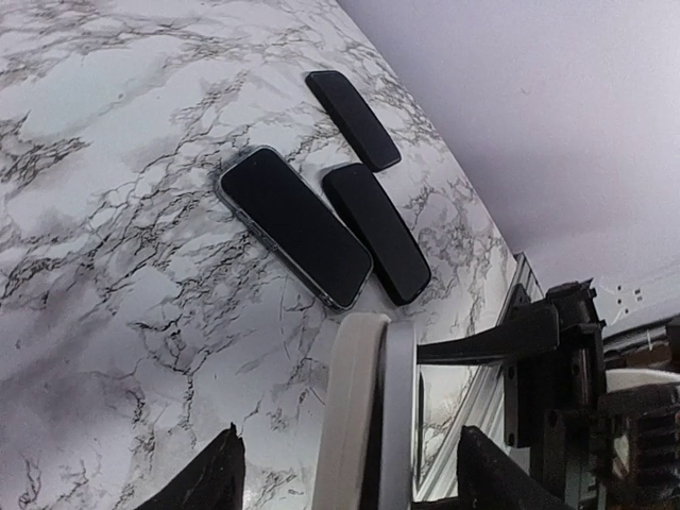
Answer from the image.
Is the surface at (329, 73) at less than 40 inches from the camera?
yes
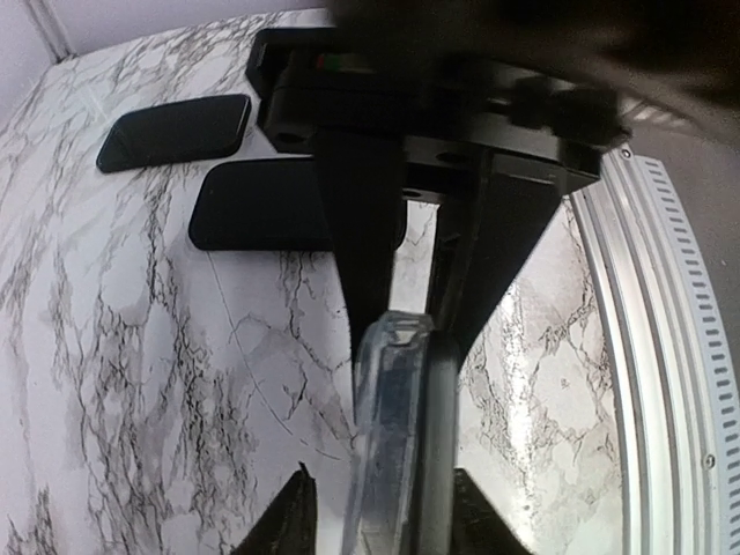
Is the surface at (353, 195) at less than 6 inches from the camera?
yes
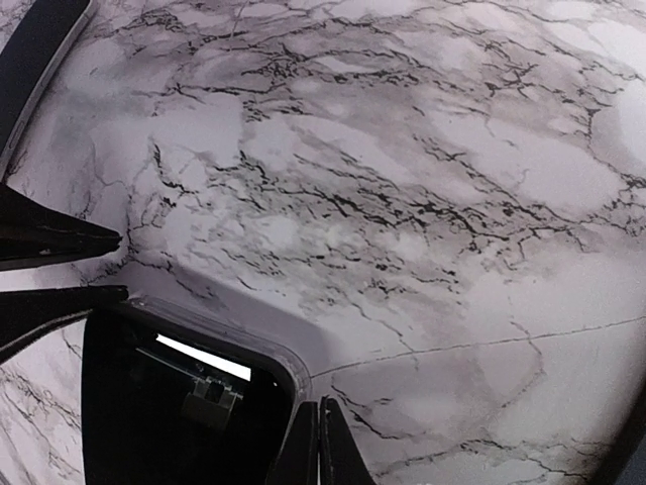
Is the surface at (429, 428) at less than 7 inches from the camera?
yes
